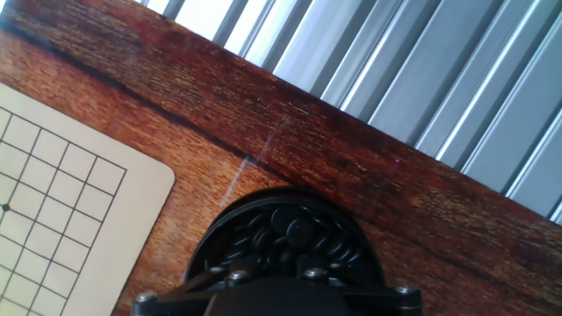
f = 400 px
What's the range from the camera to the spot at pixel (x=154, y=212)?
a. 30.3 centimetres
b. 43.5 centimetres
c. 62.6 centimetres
a
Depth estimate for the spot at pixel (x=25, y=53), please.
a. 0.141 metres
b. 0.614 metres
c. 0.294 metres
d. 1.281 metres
c
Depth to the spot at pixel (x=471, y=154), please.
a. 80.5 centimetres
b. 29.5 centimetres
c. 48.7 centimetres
b
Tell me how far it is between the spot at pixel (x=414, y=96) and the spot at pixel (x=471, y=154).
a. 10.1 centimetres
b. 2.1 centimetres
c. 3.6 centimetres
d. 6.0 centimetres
d
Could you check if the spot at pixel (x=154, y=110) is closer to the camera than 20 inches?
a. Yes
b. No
a
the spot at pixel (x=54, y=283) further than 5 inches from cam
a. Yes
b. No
a
